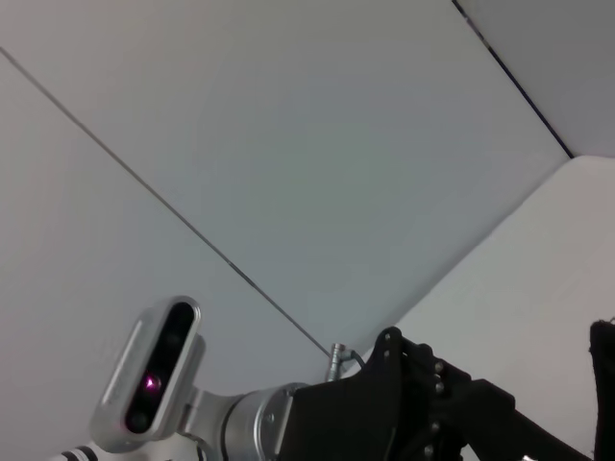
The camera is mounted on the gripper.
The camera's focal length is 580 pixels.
**From where this photo was taken, how far away is pixel (308, 15) in centimetres? Tell me briefly.**
67.9 centimeters or so.

**quick q: pixel (269, 249) farther from cam than pixel (563, 272)?**
Yes.

**What's the distance to pixel (516, 76) from the camera position in centimetres? Tell me briefly.**
The camera is 75.9 centimeters from pixel (516, 76).

**How far does pixel (216, 71) lie from the point of view of this shot in centimetres? Tell me briefly.**
66.8 centimeters or so.

